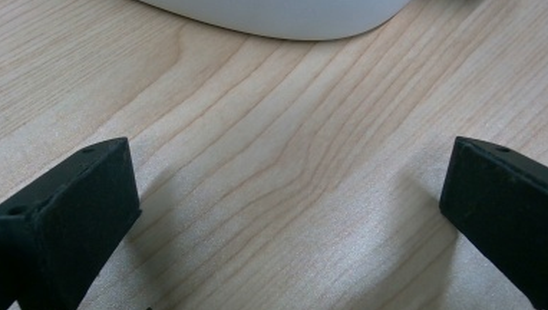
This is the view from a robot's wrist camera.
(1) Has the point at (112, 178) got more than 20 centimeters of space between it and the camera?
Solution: No.
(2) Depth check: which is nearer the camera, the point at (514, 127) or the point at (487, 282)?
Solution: The point at (487, 282).
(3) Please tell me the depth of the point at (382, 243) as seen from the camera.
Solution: Approx. 9.3 centimeters.
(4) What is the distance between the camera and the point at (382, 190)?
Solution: Approx. 9.9 centimeters.
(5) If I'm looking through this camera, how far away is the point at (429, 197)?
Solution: Approx. 9.9 centimeters.
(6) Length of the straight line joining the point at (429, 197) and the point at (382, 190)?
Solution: Approx. 1.5 centimeters.
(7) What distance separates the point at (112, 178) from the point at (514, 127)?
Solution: Approx. 12.9 centimeters.
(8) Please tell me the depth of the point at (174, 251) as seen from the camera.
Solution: Approx. 9.0 centimeters.
